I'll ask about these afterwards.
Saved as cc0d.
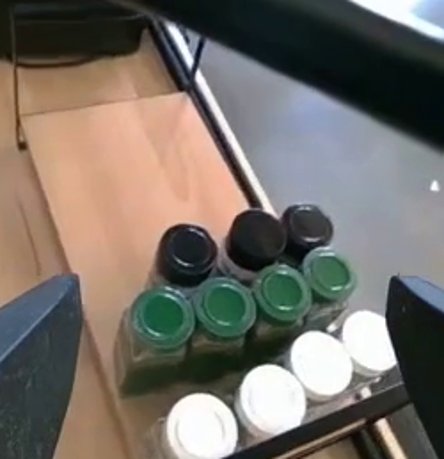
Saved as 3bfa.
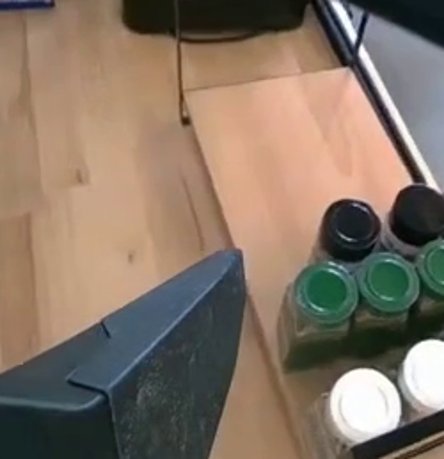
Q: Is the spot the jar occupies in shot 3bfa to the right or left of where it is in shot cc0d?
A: right
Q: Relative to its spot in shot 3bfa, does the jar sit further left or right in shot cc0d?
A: left
